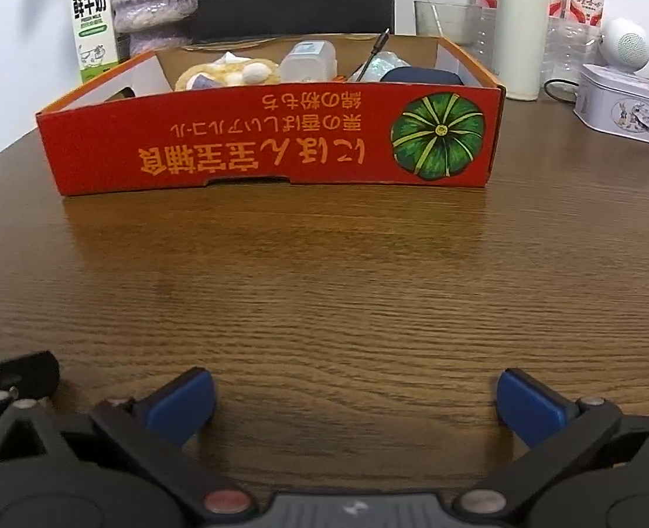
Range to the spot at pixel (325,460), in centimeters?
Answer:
13.2 cm
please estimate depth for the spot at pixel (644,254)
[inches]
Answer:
8.3 in
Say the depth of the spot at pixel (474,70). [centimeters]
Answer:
28.8 cm
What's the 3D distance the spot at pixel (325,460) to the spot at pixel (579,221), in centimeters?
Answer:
21.4 cm
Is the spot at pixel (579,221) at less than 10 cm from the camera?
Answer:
no
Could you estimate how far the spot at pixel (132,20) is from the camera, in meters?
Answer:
0.479 m
